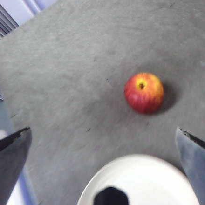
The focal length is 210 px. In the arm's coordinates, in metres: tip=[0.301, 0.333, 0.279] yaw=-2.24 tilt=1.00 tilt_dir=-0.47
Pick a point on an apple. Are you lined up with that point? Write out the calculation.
Apple: pixel (143, 92)
Spot straight below the gripper: (151, 196)
Error right in the picture ≈ 0.009 m, ignoring height (the point only appears left of the landing spot because of the viewpoint)
Error up in the picture ≈ 0.151 m
Picture right, in the arm's axes = (cos(yaw), sin(yaw)) = (cos(-2.24), sin(-2.24)) = (-0.620, -0.784)
Picture up, in the arm's axes = (-sin(yaw), cos(yaw)) = (0.784, -0.620)
Move = error right × picture right + error up × picture up = 0.009 × (-0.620, -0.784) + 0.151 × (0.784, -0.620) = (0.113, -0.101) m
Goal = tip + move = (0.301, 0.333) + (0.113, -0.101) = (0.414, 0.232) m
Length of the move = √(0.113² + (-0.101)²) = 0.152 m
Lined up (within 0.02 m)? 0.152 ≥ 0.02, so no
